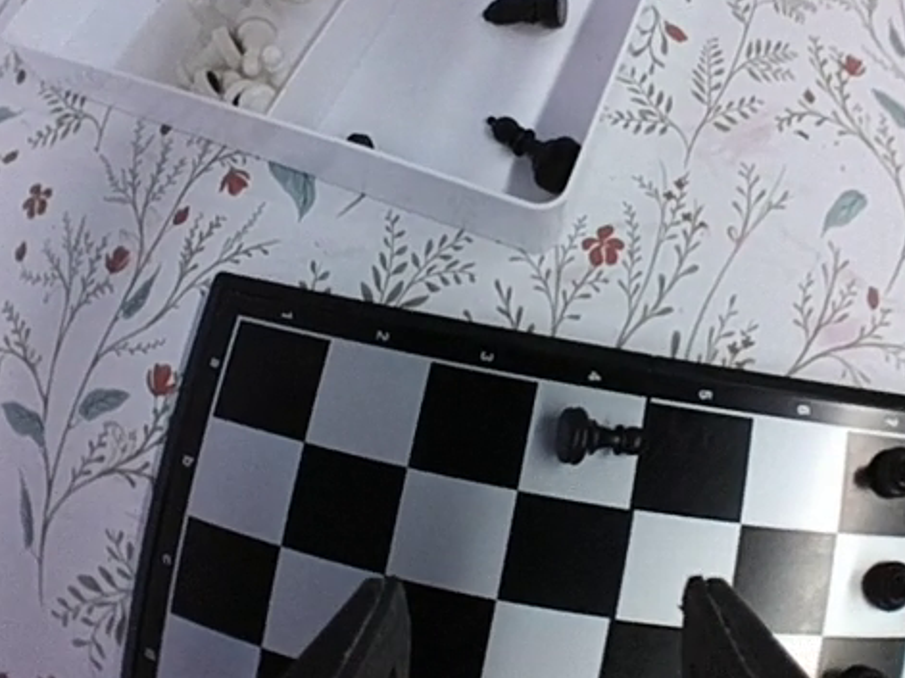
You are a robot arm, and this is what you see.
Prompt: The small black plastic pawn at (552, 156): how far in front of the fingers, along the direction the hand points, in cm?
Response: It's 14.5cm.

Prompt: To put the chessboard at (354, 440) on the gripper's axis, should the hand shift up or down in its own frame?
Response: Shift down.

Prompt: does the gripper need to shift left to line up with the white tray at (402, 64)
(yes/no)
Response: Yes.

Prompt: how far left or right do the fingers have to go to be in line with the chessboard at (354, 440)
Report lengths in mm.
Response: Roughly 55mm left for the chessboard at (354, 440).

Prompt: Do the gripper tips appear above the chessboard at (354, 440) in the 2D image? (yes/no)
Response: No.

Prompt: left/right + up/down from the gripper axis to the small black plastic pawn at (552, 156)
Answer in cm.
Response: The gripper should go 0.2cm right and 3.2cm up.

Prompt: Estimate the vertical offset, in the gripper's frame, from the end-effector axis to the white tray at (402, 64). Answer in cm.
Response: Shift 5.8cm up.

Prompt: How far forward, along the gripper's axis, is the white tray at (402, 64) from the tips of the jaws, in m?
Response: Looks like 0.190m.

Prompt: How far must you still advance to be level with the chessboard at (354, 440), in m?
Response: 0.078m or so.

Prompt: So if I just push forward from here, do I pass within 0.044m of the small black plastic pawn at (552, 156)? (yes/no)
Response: Yes.

